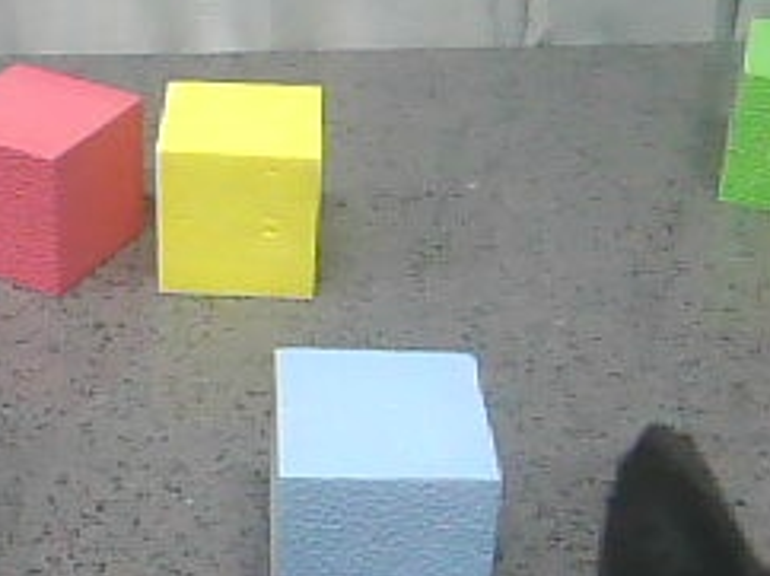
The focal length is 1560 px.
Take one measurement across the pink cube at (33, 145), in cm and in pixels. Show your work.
Actual size ≈ 9.0 cm
Endpoints: (31, 67), (38, 287)
Size in the image = √((38 − 31)² + (287 − 67)²) = 220 px
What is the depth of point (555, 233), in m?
0.637
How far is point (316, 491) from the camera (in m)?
0.413
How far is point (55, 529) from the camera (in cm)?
47.9
